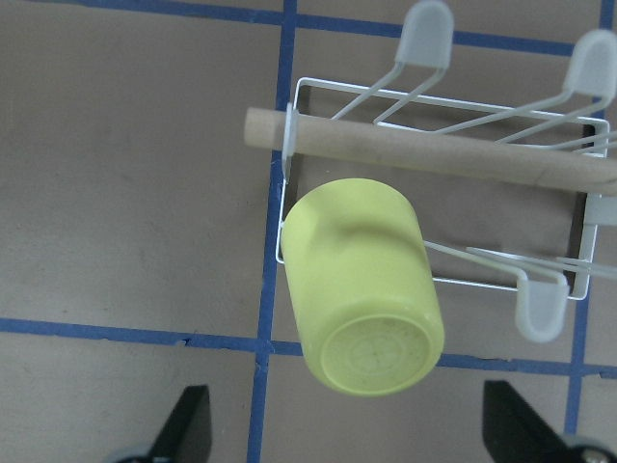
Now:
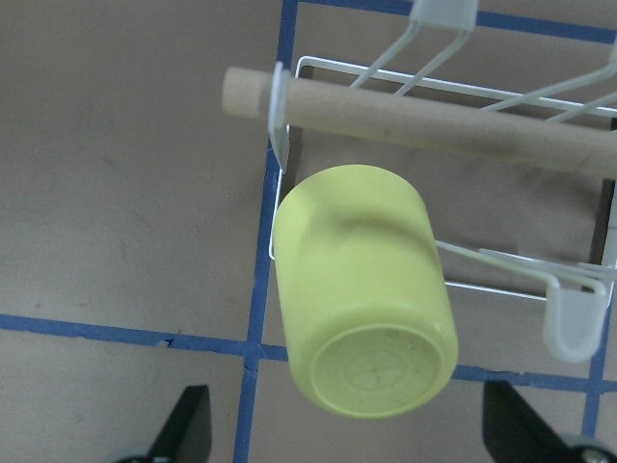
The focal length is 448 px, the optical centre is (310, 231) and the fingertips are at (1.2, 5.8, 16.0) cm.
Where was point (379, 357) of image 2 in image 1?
[378, 342]
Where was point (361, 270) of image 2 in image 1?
[360, 270]
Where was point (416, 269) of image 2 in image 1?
[408, 268]
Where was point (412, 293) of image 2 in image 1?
[404, 288]
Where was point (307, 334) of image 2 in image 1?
[316, 325]
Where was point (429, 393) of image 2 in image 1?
[421, 372]
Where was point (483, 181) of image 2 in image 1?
[468, 187]
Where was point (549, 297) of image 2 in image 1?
[519, 288]
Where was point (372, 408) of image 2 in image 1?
[374, 386]
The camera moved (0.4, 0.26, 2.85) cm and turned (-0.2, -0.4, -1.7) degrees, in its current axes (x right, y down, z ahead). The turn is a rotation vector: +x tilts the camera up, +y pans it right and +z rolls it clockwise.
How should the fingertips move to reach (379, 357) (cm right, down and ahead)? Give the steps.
Match in image 1: (378, 342)
Lens distortion: small, but the shift is too small to rely on once the turn is undone
Depth by eye ≈ 14.5 cm
Right of the camera = (x - centre x) × depth / focal length = (379 - 310) × 14.5 / 448 = 2.2 cm
Down from the camera = (y - centre y) × depth / focal length = (357 - 231) × 14.5 / 448 = 4.1 cm
From the fingertips = (right, down, depth) - fingertips = (2.2, 4.1, 14.5) - (1.2, 5.8, 16.0) = (1.0, -1.7, -1.5) cm
Would the fingertips close on that exact spot? no
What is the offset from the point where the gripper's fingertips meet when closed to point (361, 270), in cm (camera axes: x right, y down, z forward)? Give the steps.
Match in image 1: (360, 270)
Lens distortion: small
Corrected for the turn = (360, 270) rotated by (0.2, 0.4, 1.7) degrees = (362, 270)
Parallax in x = 362 - 361 = 1 px, too small to triangulate
Depth by eye ≈ 15.0 cm
Right of the camera = (x - centre x) × depth / focal length = (361 - 310) × 15.0 / 448 = 1.7 cm
Down from the camera = (y - centre y) × depth / focal length = (270 - 231) × 15.0 / 448 = 1.3 cm
From the fingertips = (right, down, depth) - fingertips = (1.7, 1.3, 15.0) - (1.2, 5.8, 16.0) = (0.5, -4.5, -1.0) cm
Would the fingertips close on that exact spot? no
